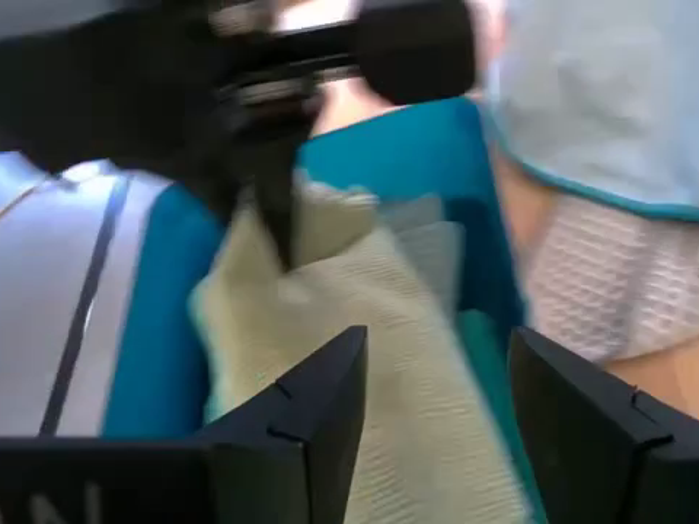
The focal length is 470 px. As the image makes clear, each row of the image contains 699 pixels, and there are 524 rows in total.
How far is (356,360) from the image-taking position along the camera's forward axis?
0.084 metres

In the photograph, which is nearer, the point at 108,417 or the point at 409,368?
the point at 409,368

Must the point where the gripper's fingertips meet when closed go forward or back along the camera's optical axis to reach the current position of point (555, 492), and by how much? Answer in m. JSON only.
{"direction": "back", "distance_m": 0.030}

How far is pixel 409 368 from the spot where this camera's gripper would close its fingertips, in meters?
0.077

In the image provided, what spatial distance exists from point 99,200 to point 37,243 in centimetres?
31.3

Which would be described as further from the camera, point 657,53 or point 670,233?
point 657,53

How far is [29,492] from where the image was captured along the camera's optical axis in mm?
37

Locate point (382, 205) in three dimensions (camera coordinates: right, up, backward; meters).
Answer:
(0.019, 0.031, -0.262)

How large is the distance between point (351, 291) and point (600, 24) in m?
0.220

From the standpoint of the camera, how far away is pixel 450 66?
13.7cm

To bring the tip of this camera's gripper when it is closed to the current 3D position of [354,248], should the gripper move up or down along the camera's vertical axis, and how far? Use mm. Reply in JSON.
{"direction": "up", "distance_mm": 26}

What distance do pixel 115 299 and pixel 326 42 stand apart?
1.740m

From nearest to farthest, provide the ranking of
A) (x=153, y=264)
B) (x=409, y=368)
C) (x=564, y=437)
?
(x=564, y=437)
(x=409, y=368)
(x=153, y=264)

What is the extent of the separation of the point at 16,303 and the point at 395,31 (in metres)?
2.189

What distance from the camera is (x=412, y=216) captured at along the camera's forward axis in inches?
9.81

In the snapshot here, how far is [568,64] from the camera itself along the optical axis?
26.3cm

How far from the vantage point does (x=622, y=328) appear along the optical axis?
19.3 centimetres

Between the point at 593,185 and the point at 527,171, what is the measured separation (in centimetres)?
3.7

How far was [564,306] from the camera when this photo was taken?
20.6 centimetres

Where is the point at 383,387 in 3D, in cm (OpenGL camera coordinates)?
(1.3, -4.8, -17.9)

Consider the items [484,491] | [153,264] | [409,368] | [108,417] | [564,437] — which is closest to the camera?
[564,437]

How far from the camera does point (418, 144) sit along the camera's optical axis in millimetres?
239

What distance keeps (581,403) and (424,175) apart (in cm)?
19.8

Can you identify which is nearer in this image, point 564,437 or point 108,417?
point 564,437

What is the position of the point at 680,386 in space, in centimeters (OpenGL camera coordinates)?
(14.0, -5.3, -18.4)

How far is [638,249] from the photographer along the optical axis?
0.208 m

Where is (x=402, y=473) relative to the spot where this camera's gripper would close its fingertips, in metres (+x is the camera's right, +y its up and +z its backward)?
(-0.003, -0.055, -0.056)
